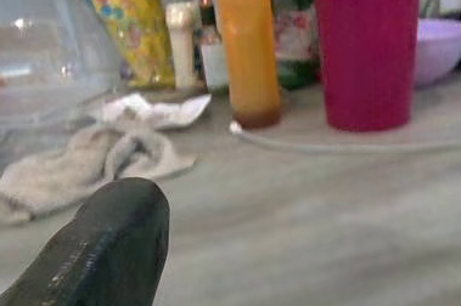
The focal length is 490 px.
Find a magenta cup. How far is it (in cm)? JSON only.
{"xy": [367, 35], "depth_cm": 41.2}
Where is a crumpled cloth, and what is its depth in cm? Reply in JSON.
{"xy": [84, 164], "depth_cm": 38.5}
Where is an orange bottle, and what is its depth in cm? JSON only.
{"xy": [248, 43], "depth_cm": 45.0}
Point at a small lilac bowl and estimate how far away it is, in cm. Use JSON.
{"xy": [439, 47], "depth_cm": 52.9}
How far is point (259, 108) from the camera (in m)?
0.476
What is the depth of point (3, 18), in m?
0.586
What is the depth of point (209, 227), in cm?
32.3
